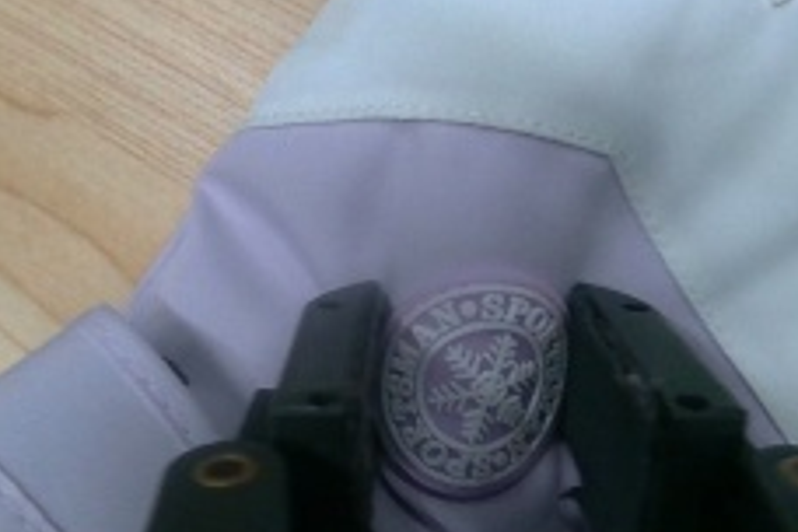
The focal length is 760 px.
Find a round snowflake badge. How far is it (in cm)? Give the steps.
Location: (477, 351)
Opposite edges: (474, 288), (474, 495)
Apparent size = 495 − 288 = 207 px
Real size ≈ 2.5 cm
Distance = focal length × real size / apparent size = 760 × 2.5 / 207 = 9.2 cm
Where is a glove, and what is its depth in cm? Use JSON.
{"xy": [740, 110], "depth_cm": 10.0}
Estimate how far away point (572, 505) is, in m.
0.093
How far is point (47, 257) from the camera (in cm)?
13.3
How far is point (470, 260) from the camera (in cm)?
9.6
